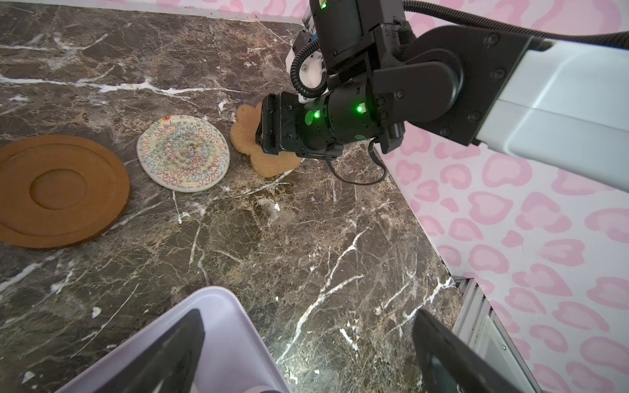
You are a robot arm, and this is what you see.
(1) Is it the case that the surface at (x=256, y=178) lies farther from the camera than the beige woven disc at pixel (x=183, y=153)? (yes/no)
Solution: yes
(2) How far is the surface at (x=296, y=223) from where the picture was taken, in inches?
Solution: 13.4 inches
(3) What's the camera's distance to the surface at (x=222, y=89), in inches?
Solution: 14.0 inches
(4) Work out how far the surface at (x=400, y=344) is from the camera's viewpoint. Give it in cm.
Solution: 36.2 centimetres
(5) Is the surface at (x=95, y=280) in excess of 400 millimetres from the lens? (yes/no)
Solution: no
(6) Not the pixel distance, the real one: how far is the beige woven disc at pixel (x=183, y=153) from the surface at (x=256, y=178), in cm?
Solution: 9.9 centimetres
